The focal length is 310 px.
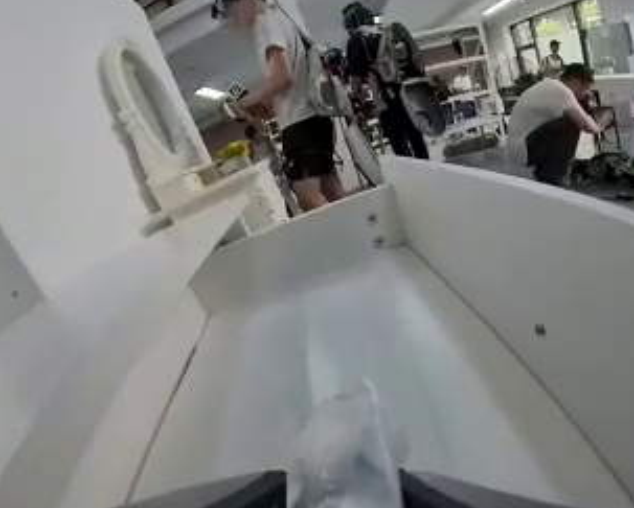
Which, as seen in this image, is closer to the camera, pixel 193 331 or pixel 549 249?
pixel 549 249

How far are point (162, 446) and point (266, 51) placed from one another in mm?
1542

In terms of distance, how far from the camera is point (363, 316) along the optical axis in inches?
10.77

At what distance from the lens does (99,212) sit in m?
0.937

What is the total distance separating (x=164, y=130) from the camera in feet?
5.350

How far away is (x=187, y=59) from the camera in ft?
12.293

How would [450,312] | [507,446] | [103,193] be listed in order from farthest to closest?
[103,193]
[450,312]
[507,446]

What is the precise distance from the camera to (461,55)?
3.931 m

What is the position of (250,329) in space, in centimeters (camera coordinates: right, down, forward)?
(-7.3, 7.9, 32.8)

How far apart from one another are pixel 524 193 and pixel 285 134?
5.062 ft

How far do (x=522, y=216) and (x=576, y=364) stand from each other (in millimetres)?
76

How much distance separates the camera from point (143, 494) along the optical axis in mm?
156

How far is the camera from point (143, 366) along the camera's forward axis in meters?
0.243

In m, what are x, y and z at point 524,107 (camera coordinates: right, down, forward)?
(1.412, -1.088, 1.940)

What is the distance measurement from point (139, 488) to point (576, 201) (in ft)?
0.954

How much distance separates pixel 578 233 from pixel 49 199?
105.7 cm

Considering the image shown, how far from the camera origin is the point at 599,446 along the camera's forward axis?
0.094m

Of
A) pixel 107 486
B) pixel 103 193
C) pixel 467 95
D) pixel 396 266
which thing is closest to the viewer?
pixel 107 486

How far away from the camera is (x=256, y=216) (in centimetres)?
115.2

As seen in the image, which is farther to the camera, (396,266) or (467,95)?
(467,95)

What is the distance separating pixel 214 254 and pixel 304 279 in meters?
0.116

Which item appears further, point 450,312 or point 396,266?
point 396,266

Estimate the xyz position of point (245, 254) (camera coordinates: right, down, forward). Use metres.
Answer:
(-0.087, -0.001, 0.387)
